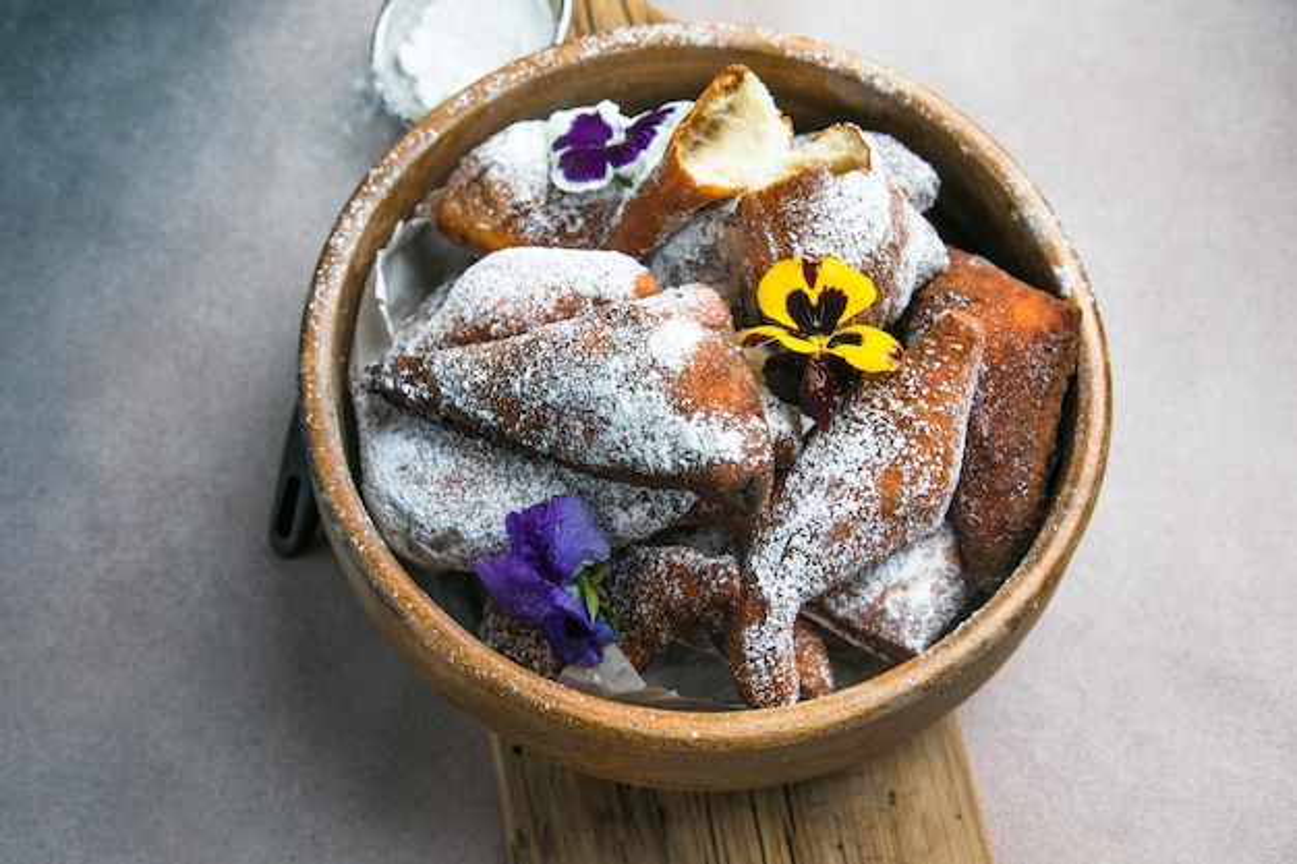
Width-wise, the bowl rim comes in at twenty-four centimetres.
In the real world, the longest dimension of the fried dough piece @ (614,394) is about eleven centimetres.
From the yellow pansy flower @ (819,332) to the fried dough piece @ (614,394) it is seven centimetres.
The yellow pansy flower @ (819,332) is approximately five centimetres in width.
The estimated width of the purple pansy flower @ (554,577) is five centimetres.
